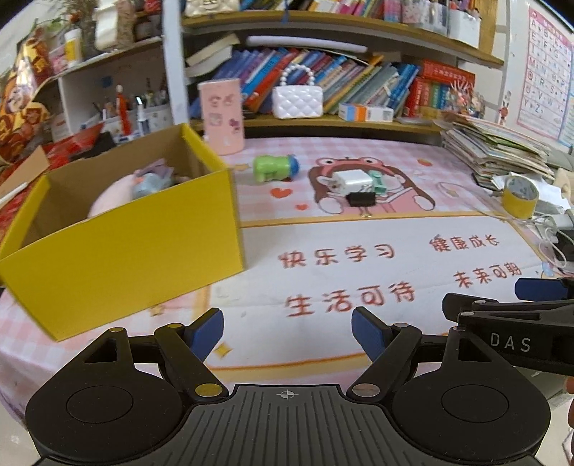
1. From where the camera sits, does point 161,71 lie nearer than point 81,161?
no
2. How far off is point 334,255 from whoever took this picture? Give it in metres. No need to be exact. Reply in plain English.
The camera's distance to point 334,255 comes out to 0.30 metres.
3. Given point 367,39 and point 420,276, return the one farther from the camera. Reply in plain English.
Of point 367,39 and point 420,276, the camera is farther from point 367,39.
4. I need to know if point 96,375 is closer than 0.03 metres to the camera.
no
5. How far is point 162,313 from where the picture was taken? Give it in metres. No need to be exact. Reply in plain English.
The estimated depth of point 162,313 from the camera is 0.24 metres.
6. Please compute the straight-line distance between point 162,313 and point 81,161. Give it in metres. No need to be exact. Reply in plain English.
The straight-line distance between point 162,313 and point 81,161 is 0.26 metres.
